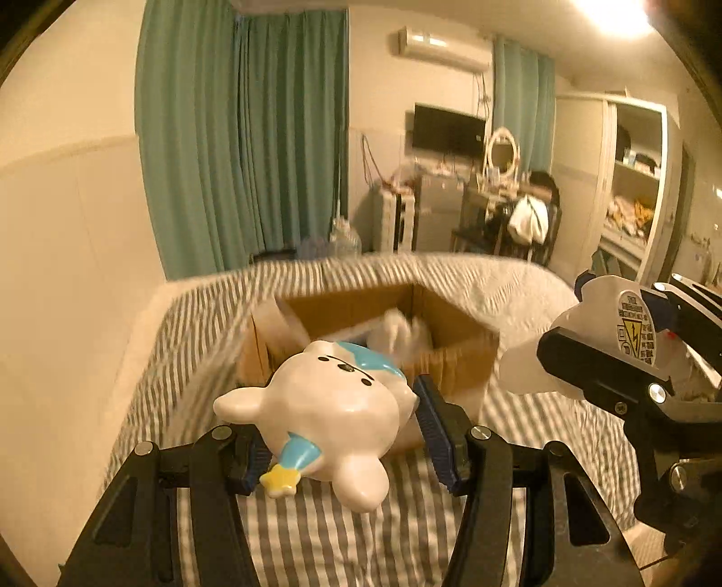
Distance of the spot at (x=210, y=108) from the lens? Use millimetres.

Around 1211 mm.

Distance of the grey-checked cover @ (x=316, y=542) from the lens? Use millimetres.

Around 180 mm.

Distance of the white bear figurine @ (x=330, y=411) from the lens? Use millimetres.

Around 67 mm.

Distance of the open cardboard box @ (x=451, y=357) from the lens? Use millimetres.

Around 194 mm.

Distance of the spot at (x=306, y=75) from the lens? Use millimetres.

Around 1709 mm.

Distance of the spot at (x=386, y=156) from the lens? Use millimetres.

Around 2158 mm.

